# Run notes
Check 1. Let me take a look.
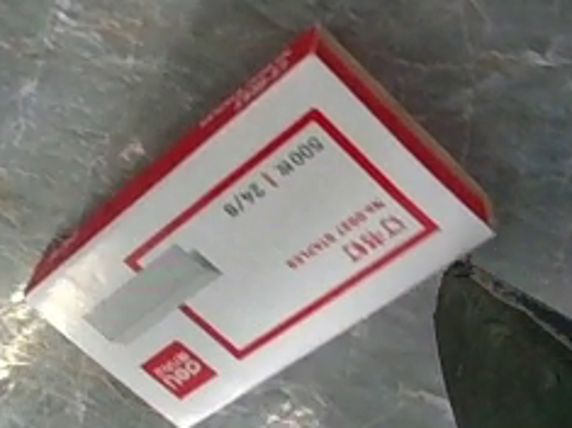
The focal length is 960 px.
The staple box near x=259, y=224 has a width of 4 cm.
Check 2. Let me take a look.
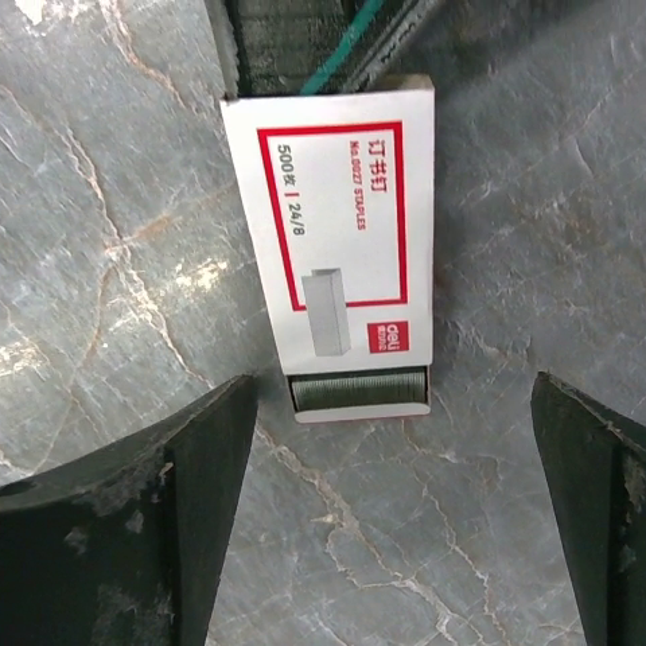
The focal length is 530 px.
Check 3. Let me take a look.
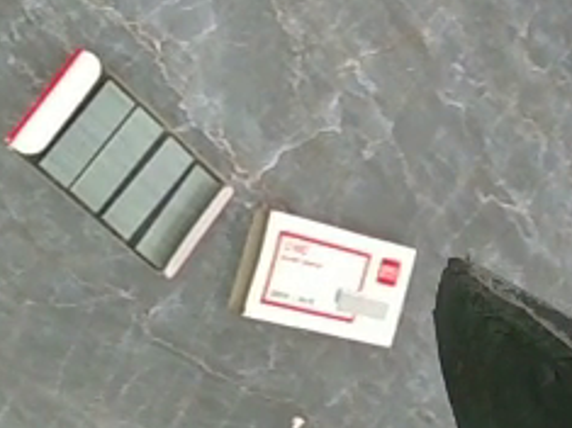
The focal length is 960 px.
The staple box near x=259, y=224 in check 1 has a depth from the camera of 15 cm.
